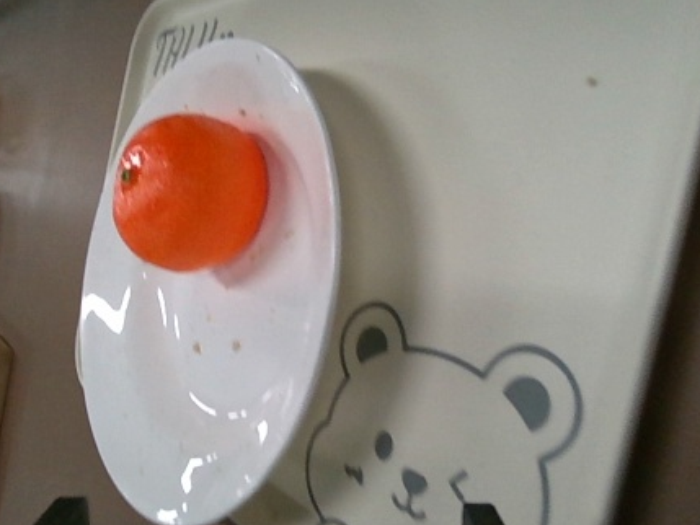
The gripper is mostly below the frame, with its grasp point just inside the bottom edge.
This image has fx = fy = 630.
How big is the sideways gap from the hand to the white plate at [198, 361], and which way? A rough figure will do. 5 cm to the left
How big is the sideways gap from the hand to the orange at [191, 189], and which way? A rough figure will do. 4 cm to the left
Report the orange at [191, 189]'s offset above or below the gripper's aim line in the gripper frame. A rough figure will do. 9 cm up
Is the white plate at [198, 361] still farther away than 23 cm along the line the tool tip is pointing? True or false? false
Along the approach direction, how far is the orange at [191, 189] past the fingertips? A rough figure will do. 11 cm
